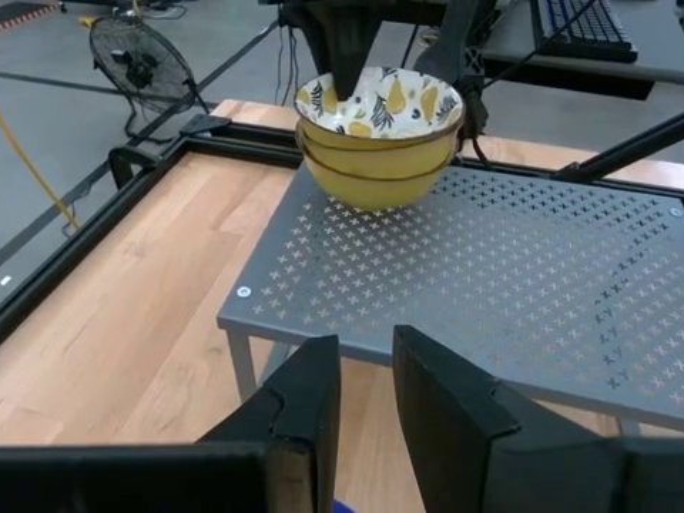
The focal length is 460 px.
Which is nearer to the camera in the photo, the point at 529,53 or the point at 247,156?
the point at 247,156

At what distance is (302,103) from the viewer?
354mm

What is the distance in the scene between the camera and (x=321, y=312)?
29.0 cm

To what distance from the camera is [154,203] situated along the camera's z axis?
589 mm

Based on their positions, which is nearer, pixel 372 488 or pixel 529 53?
pixel 372 488

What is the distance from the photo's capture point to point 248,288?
0.301 m

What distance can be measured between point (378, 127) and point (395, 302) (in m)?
0.158

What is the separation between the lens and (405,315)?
0.291m

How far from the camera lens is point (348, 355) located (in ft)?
0.911

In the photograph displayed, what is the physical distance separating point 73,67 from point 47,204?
5.551ft

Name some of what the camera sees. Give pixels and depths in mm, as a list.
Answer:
- patterned bowl (378, 121): 382 mm

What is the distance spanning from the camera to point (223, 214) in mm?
579

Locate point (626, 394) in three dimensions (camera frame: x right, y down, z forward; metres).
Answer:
(0.154, 0.075, 0.256)

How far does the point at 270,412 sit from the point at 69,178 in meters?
2.486

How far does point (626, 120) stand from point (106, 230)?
285.2 cm

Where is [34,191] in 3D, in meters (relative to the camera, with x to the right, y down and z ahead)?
(-1.428, -0.302, 2.057)

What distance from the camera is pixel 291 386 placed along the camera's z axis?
0.244 ft

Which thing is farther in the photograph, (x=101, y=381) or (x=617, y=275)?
(x=101, y=381)
